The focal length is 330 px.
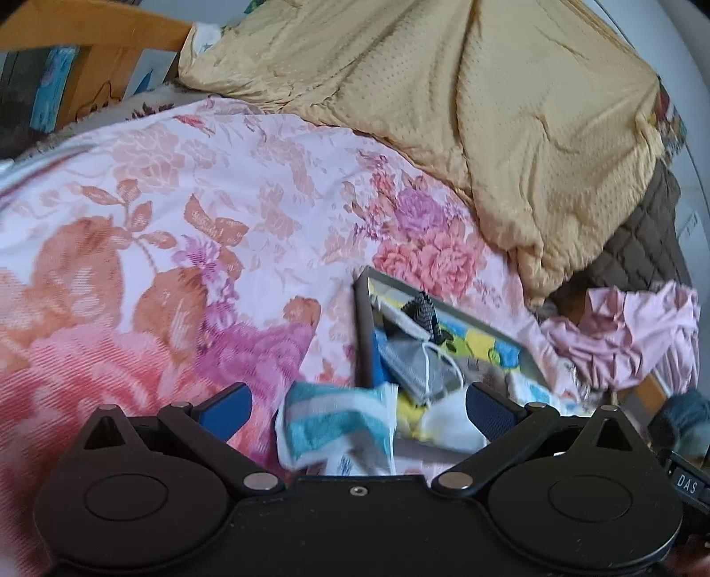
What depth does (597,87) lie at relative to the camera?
30.19 inches

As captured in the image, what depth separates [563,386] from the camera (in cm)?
51.8

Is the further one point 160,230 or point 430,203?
point 430,203

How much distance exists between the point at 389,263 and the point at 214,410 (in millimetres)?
465

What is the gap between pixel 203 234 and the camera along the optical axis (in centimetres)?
20.0

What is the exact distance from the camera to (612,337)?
23.04 inches

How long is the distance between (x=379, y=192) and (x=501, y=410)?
0.525 meters

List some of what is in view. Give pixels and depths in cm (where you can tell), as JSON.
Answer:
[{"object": "tray", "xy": [362, 320], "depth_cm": 36.1}, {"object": "mask", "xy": [417, 369], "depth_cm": 33.5}, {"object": "teal-and-white striped cloth", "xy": [337, 426], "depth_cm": 20.1}, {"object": "brown quilted cover", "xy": [644, 240]}, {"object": "pink garment", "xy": [621, 333], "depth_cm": 57.7}, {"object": "crumpled yellow quilt", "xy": [488, 111], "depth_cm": 75.5}]

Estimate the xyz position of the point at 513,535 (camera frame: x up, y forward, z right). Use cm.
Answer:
(-3.9, 4.2, 2.6)

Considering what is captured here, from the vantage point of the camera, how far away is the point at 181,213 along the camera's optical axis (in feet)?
0.614

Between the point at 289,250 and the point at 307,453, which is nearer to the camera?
the point at 307,453

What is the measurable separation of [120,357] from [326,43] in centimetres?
86.2

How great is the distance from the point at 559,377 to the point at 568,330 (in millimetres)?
179

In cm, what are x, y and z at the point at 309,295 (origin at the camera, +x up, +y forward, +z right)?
(1.0, 29.7, -4.5)

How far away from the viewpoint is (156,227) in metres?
0.164

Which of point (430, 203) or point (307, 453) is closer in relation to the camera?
point (307, 453)

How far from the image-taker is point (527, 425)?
8.2cm

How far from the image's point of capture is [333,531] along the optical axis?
0.155ft
